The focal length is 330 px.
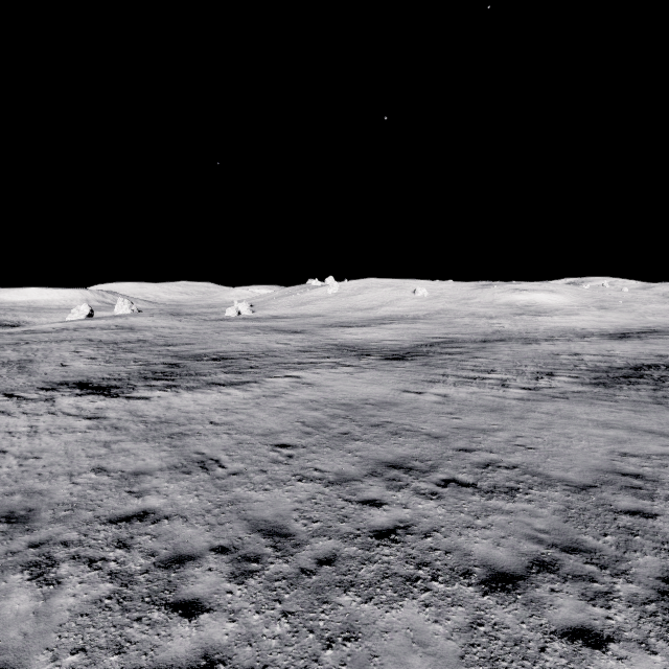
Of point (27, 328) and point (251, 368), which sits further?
point (27, 328)

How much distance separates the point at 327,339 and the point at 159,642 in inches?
1338

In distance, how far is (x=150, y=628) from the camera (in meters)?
4.94

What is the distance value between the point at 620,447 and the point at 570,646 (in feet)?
26.9

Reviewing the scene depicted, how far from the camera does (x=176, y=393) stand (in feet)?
57.1

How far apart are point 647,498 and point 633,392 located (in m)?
11.0

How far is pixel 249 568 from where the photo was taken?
6020 mm

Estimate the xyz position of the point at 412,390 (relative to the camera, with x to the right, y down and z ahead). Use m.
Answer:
(4.01, 2.88, 17.22)

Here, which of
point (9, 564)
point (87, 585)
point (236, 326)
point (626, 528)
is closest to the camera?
point (87, 585)

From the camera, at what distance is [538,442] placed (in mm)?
10898

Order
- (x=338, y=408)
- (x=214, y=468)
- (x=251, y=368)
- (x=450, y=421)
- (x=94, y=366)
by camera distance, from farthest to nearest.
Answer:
(x=94, y=366), (x=251, y=368), (x=338, y=408), (x=450, y=421), (x=214, y=468)

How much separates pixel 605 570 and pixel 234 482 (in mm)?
7969

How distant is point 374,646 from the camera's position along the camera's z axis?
15.2 ft

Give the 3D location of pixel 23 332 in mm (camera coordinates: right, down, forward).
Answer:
(-45032, -227, 48438)

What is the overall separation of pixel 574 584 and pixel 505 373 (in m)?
16.4

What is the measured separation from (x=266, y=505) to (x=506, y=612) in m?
5.04

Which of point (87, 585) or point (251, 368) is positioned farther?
point (251, 368)

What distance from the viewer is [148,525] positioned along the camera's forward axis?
23.7 ft

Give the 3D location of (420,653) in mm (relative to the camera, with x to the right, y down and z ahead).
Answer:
(1166, 4318, 4523)

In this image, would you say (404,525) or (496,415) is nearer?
(404,525)

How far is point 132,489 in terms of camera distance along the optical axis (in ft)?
28.2

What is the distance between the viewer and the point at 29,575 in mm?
5938

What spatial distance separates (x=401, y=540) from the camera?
6.62 meters
